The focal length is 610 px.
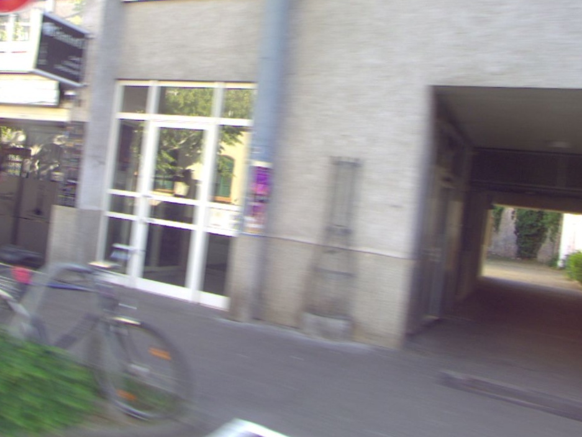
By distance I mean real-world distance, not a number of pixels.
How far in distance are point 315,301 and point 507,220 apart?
48.8 meters

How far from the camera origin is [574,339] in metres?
10.4

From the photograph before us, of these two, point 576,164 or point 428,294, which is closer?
point 428,294

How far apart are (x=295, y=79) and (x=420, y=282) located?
9.43 feet

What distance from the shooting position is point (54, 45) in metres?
7.59

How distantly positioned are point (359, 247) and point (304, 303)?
3.07 feet

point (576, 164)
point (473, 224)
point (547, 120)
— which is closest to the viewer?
point (547, 120)

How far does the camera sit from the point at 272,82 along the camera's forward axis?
24.5 feet

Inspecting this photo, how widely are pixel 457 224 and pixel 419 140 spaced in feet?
10.4

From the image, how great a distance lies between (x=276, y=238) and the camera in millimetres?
7815

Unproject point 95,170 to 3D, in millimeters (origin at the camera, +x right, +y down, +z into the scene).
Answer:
(-2840, -676, 8583)

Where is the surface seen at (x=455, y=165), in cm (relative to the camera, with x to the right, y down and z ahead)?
(242, -79, 990)

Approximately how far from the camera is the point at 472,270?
15.3 meters

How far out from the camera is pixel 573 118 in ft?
27.5

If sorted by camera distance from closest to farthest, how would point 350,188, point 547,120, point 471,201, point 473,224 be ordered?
1. point 350,188
2. point 547,120
3. point 471,201
4. point 473,224

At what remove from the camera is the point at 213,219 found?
27.0 feet

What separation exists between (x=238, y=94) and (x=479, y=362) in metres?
4.63

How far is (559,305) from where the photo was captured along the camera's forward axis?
1595cm

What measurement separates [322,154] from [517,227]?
45.3m

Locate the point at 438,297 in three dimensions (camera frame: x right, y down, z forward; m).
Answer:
(2.07, 1.09, 9.47)

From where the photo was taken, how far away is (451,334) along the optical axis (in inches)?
351

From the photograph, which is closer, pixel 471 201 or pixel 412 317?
pixel 412 317

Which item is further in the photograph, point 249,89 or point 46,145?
point 46,145
